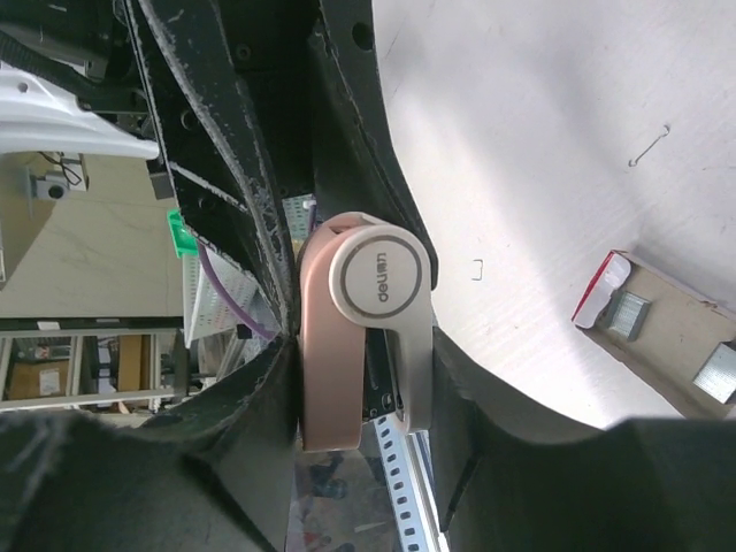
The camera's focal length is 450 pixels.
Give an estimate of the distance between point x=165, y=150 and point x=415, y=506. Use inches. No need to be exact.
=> 12 inches
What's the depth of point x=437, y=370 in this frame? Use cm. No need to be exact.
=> 11 centimetres
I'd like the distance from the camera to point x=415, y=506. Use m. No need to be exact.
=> 0.33 metres
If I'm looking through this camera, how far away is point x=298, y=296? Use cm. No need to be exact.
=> 12 centimetres
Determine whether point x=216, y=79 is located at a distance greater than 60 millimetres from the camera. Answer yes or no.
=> yes
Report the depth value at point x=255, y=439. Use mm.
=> 78 millimetres
